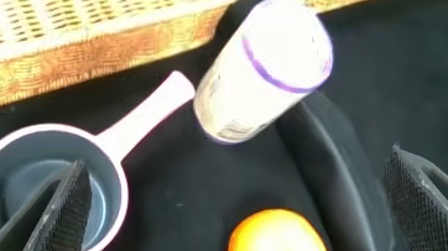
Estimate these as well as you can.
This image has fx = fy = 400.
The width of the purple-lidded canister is 59 mm.
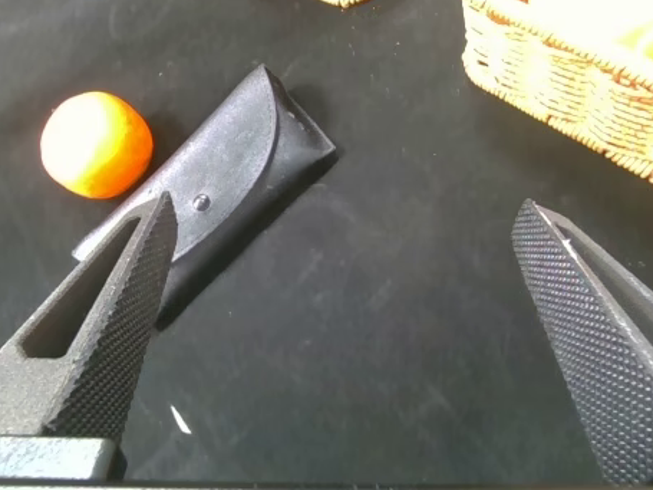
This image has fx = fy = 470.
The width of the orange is 75 mm.
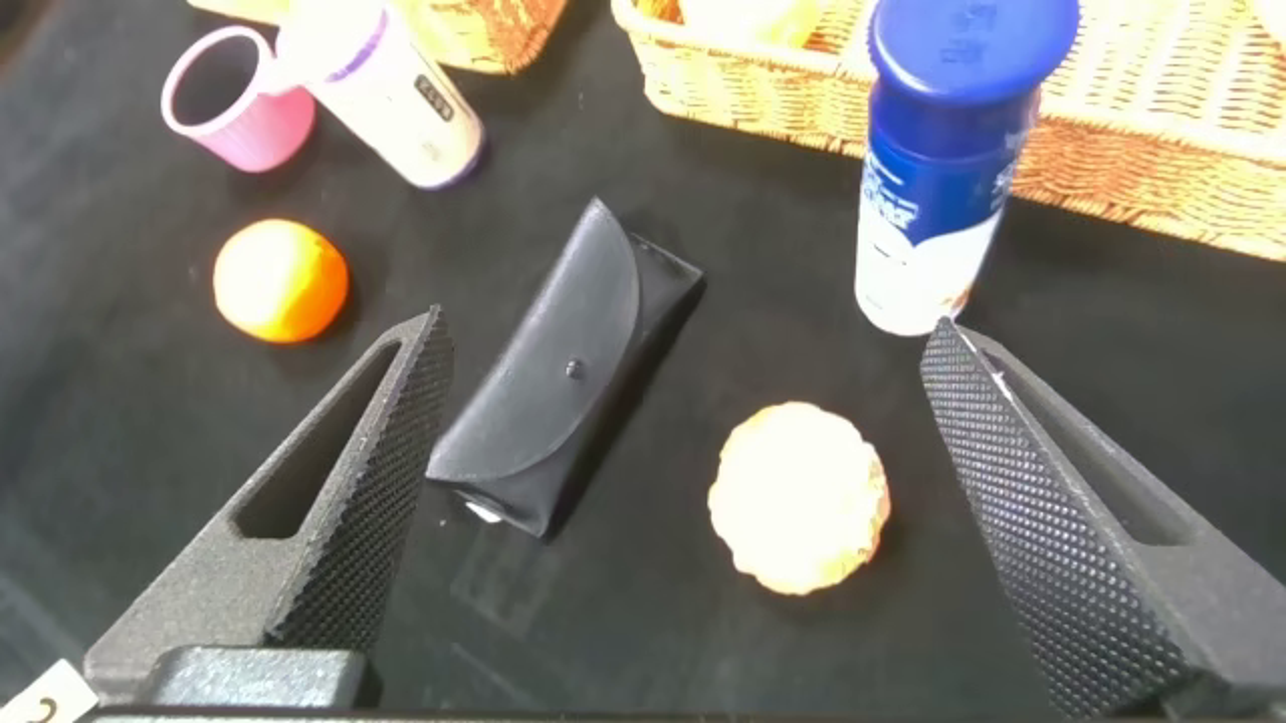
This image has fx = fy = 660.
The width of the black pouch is 68 mm.
